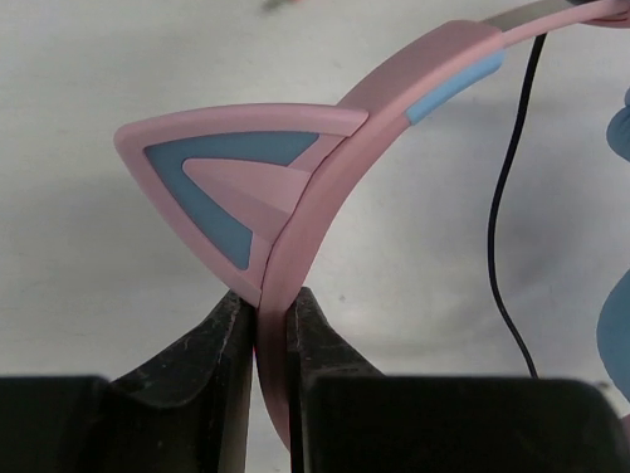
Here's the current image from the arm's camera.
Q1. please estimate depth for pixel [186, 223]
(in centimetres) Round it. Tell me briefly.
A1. From the lens, pixel [186, 223] is about 11 centimetres away.

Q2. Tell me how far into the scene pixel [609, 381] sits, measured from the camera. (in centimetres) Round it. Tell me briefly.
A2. From where the picture was taken, pixel [609, 381] is about 28 centimetres away.

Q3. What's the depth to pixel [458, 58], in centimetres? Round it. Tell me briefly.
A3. The range from the camera to pixel [458, 58] is 10 centimetres.

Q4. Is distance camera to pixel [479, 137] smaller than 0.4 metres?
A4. Yes

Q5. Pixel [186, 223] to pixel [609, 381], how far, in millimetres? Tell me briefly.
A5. The straight-line distance between pixel [186, 223] and pixel [609, 381] is 266 millimetres.

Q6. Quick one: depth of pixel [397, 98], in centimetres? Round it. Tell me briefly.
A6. The z-distance from the camera to pixel [397, 98] is 10 centimetres.

